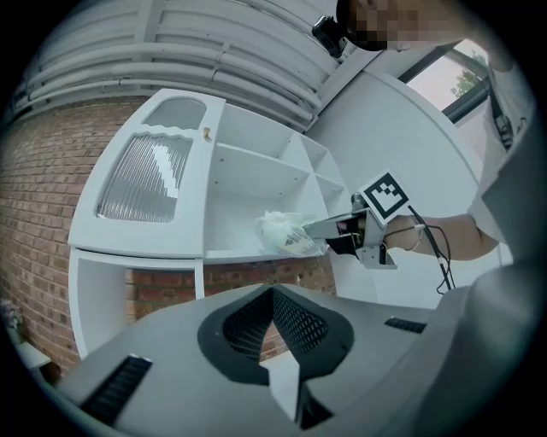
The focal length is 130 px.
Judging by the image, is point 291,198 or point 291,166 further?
point 291,198

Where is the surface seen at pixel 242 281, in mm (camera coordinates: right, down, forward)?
(-141, 277, 528)

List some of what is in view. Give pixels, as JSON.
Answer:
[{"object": "pack", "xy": [281, 233]}]

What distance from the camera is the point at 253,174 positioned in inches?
19.39

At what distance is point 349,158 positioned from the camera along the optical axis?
0.94m

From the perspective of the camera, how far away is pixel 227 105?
45.1cm

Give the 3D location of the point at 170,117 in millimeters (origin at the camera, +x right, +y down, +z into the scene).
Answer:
(-329, -323, 278)

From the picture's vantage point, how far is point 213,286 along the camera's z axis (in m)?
0.46

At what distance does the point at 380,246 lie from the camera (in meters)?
0.17

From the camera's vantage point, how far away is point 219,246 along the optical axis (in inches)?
18.56

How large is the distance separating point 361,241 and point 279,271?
1.723 feet

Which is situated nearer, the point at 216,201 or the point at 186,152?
the point at 186,152

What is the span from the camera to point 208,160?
28.5cm

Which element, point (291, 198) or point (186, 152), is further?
point (291, 198)

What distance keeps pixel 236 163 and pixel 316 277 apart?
0.77 meters

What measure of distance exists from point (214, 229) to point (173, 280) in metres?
0.26

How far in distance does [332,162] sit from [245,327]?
903 mm

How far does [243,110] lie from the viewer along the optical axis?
0.49 meters
